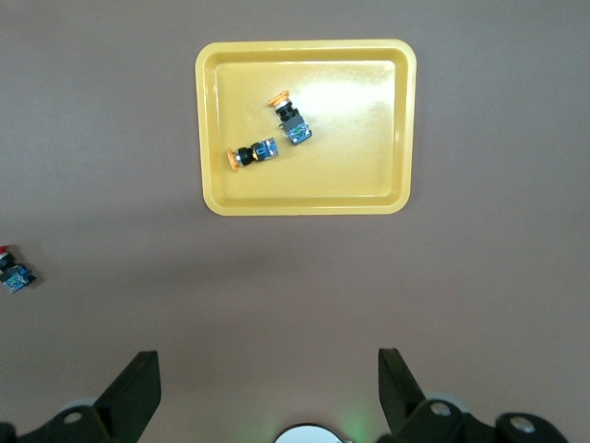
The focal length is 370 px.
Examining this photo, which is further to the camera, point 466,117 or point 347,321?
point 347,321

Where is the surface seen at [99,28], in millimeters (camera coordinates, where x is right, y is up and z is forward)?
(-306, 302, 576)

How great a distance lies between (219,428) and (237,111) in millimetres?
597

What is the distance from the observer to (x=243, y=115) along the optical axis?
0.60 m

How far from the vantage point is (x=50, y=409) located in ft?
2.37

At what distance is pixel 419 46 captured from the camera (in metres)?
0.57

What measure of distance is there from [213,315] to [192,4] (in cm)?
51.5

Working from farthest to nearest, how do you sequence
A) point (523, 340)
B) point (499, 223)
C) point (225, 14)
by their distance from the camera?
point (523, 340)
point (499, 223)
point (225, 14)

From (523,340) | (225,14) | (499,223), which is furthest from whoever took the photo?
(523,340)

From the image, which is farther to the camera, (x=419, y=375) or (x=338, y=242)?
(x=419, y=375)

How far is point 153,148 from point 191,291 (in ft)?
0.84

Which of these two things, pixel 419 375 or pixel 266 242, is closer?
pixel 266 242

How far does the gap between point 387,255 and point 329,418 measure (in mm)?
340

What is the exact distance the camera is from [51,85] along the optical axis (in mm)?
594

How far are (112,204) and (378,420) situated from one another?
24.90 inches

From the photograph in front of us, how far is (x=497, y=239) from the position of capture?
635 millimetres

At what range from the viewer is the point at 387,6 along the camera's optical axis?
0.56 m

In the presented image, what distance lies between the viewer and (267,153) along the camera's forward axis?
578 mm

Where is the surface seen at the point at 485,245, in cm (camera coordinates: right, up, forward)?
(32.7, -4.1, 63.7)

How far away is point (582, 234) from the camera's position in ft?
2.07

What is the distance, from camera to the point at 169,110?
0.60 meters

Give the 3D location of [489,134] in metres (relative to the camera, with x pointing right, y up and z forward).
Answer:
(0.314, 0.141, 0.599)

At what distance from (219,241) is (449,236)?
0.40 meters
